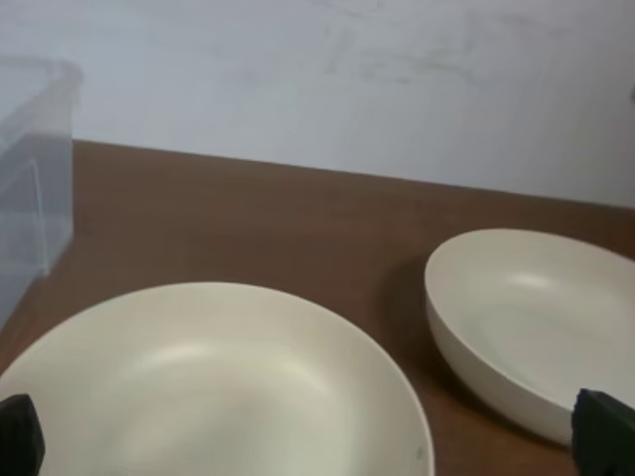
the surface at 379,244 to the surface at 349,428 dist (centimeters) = 22
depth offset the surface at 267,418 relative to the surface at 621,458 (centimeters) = 22
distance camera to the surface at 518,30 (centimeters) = 54
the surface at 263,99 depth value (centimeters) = 58
